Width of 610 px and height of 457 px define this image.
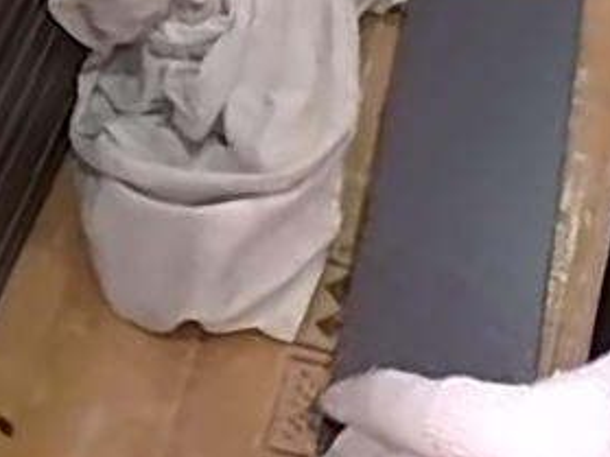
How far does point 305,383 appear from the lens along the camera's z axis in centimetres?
39.7

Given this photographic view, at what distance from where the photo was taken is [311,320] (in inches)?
16.00

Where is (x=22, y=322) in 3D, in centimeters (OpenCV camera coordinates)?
(-9.0, 3.0, 40.8)

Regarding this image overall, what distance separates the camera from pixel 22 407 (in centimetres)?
39.4

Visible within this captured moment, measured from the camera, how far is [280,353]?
15.77 inches

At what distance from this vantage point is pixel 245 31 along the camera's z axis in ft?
1.290

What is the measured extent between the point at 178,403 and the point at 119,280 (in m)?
0.042

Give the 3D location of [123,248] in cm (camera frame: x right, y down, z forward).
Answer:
(-5.5, 0.6, 38.7)

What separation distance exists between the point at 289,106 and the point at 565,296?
10.8 cm

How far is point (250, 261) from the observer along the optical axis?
0.393 metres

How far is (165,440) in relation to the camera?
389mm

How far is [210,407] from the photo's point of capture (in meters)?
0.394

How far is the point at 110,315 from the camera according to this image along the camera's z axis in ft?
1.339

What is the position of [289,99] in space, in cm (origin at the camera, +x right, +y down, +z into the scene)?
(-0.5, -3.9, 39.0)

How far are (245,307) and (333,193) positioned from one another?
47 mm
